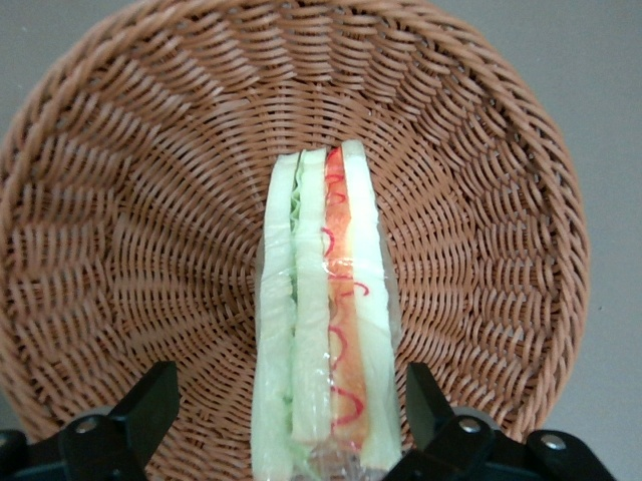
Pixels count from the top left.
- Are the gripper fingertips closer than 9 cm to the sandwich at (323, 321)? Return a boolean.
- true
